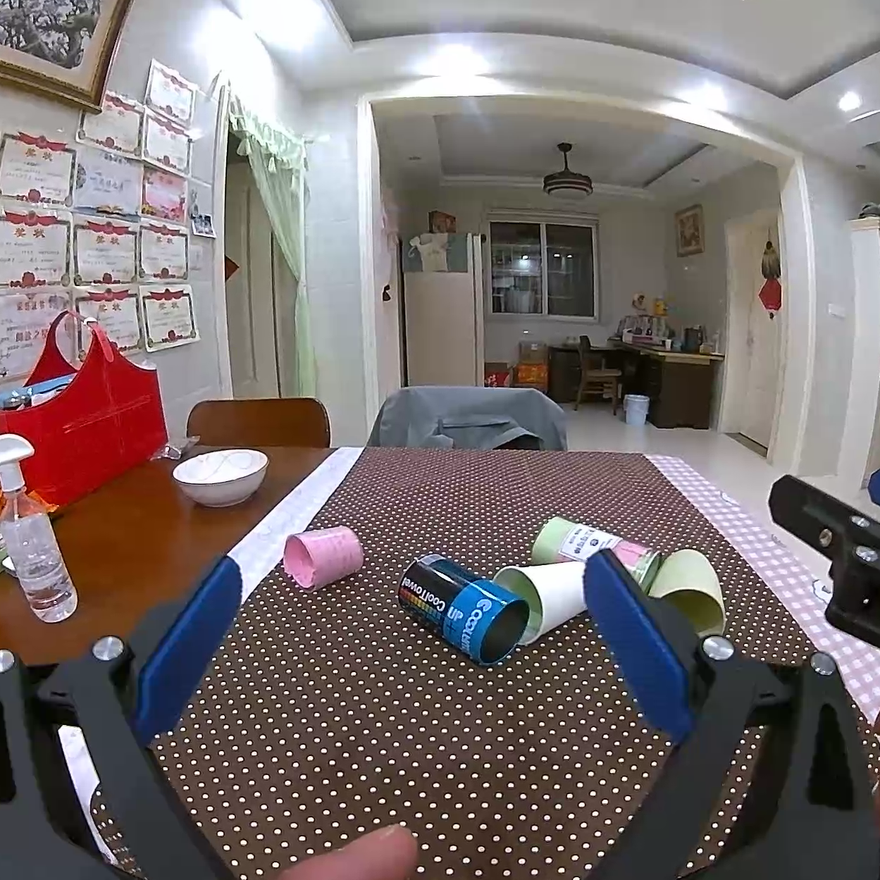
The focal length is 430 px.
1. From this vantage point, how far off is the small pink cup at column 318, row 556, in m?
0.433 metres or so.
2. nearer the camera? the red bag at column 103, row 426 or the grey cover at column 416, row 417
The red bag is closer.
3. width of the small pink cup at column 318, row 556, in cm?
6.0 centimetres, roughly.
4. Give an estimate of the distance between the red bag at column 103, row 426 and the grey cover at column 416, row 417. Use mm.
Around 774 millimetres.
